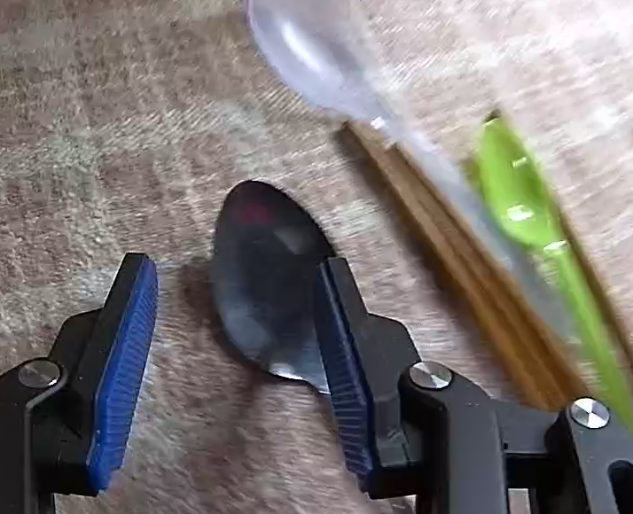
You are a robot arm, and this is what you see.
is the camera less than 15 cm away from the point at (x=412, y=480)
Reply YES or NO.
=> YES
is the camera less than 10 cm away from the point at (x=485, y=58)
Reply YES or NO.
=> NO
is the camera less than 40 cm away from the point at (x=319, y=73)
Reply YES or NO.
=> YES
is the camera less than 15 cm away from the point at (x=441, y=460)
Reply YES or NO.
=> YES
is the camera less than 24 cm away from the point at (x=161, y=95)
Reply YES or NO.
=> YES
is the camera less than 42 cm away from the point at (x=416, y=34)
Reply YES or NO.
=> YES
